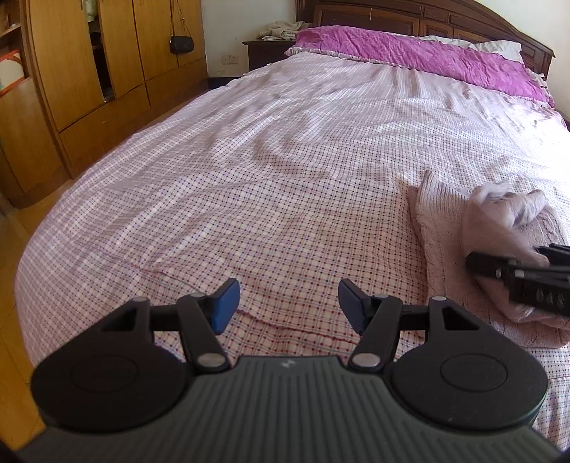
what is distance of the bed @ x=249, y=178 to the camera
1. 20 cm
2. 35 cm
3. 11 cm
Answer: 2
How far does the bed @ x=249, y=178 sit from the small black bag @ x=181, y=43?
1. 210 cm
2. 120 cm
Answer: 1
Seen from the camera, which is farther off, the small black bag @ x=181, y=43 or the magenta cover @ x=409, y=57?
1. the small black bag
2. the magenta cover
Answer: 1
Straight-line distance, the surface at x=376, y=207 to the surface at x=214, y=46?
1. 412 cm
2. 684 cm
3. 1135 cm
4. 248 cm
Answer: 4
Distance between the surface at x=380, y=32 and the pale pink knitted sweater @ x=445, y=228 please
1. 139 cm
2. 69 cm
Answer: 1
